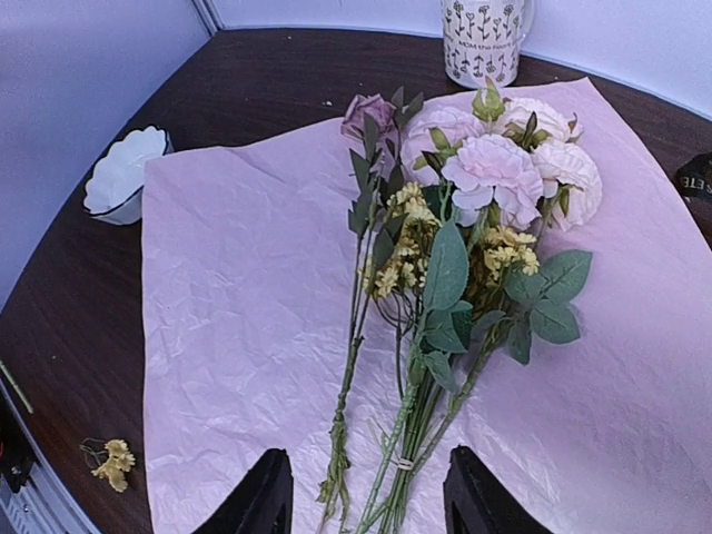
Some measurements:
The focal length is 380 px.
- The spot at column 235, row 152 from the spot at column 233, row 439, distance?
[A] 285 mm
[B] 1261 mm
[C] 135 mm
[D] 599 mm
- A
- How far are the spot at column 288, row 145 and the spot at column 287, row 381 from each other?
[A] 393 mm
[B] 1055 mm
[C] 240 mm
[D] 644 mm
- C
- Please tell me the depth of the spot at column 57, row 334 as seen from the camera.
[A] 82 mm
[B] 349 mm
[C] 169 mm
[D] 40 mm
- B
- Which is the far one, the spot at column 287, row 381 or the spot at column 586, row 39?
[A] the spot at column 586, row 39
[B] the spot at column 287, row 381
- A
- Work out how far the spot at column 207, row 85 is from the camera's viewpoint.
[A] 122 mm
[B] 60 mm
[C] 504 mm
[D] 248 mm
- C
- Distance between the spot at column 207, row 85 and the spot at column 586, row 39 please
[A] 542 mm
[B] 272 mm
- A
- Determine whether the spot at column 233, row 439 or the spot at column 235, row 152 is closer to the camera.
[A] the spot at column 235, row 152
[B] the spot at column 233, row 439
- B
